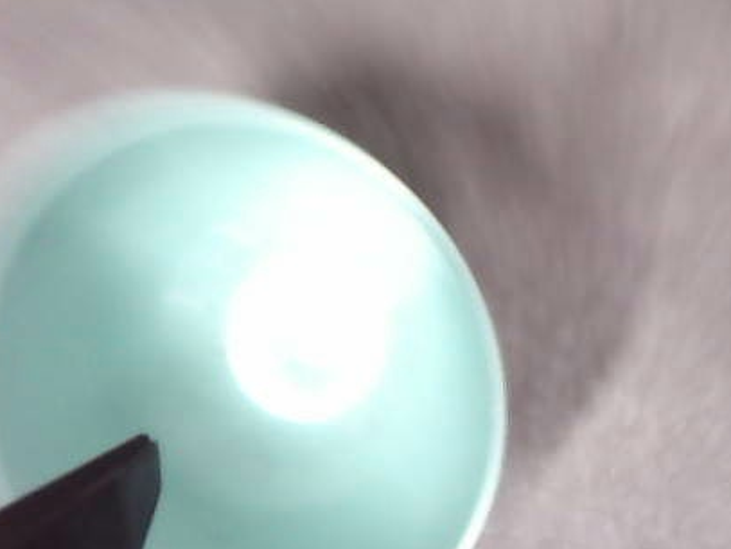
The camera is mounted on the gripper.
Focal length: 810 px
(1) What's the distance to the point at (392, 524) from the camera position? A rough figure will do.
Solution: Maybe 19 cm.
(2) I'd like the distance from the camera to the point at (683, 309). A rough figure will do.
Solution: Approximately 19 cm.
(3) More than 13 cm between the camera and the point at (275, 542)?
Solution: yes
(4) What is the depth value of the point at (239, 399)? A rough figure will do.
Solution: 23 cm or so.
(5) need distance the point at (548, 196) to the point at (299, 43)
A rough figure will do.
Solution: Best guess: 8 cm.
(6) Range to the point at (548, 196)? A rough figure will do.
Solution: Around 20 cm.
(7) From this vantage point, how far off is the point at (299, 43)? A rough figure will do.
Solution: I'd estimate 21 cm.
